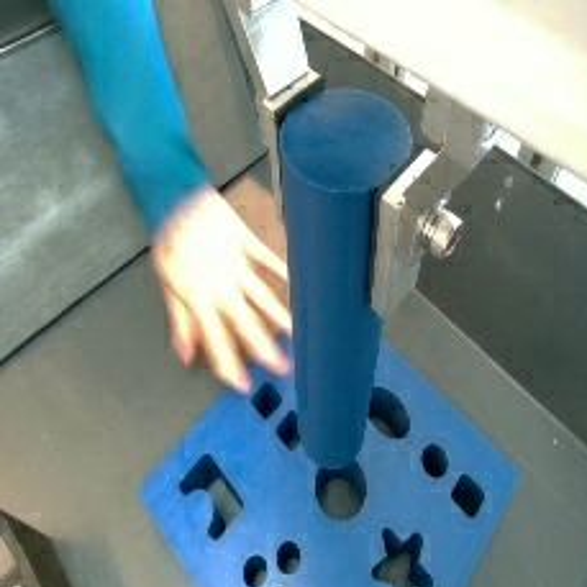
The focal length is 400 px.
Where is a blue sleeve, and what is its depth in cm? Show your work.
Pixel: (116, 44)
Edge pixels: (100, 118), (174, 87)
Apparent size = √((174 − 100)² + (118 − 87)²) = 80 px
Actual size ≈ 7.3 cm
Depth = focal length × actual size ÷ apparent size = 400 × 7.3 ÷ 80 = 36.5 cm
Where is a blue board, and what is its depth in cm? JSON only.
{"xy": [231, 483], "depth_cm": 33.0}
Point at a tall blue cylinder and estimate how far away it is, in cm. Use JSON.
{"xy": [339, 147], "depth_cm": 11.8}
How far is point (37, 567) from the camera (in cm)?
30.1
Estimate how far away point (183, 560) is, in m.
0.303
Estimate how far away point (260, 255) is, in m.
0.410
